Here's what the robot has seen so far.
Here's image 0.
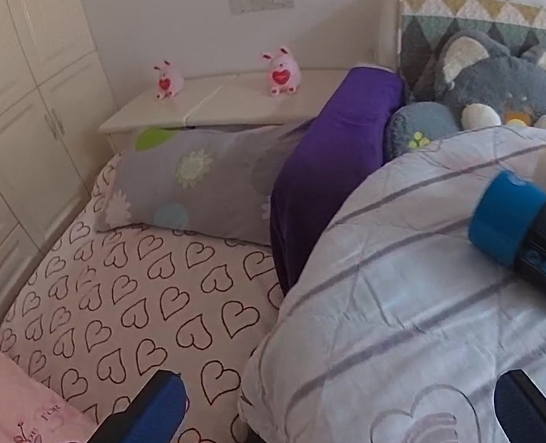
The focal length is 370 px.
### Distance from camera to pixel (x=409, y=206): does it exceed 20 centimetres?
Yes

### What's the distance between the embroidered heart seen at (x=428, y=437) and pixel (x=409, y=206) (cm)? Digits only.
20.1

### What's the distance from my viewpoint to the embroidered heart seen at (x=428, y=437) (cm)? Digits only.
16.9

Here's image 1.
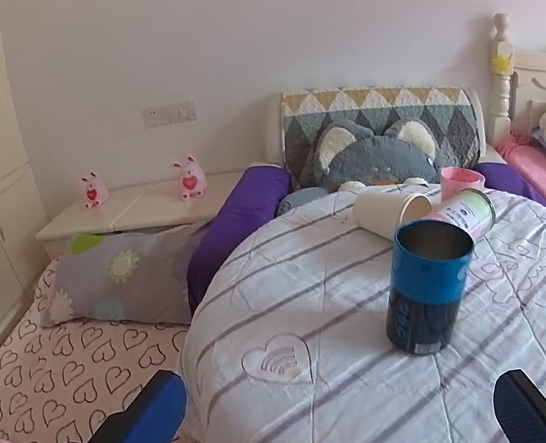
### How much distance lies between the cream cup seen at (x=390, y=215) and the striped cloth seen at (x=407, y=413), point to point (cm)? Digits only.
25.7

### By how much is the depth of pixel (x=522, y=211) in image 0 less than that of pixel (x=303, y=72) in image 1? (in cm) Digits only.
113.4

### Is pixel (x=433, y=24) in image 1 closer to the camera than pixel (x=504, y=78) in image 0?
No

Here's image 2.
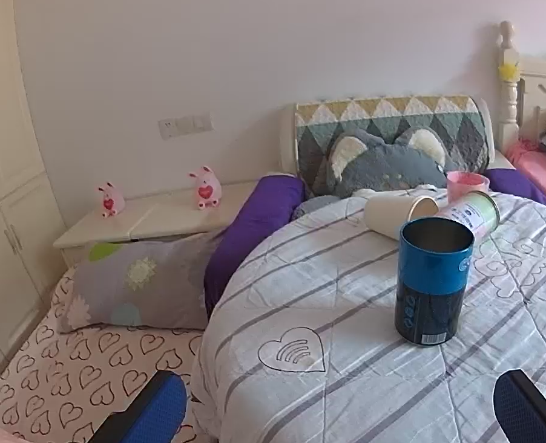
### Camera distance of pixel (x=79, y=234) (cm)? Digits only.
154.3

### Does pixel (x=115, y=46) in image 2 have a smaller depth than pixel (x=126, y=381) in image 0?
No

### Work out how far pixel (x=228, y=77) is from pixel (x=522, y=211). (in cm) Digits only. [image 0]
140.9

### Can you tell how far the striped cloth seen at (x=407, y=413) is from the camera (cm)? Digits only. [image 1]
25.2

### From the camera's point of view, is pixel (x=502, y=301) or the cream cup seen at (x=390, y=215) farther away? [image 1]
cream cup seen at (x=390, y=215)

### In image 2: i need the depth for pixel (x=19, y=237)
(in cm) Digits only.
164.4

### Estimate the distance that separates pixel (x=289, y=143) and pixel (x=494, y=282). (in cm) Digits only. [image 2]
100.3

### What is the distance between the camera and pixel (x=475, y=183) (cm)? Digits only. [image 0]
32.3

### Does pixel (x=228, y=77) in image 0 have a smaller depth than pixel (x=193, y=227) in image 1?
No

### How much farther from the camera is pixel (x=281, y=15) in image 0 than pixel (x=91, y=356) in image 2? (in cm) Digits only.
16.4

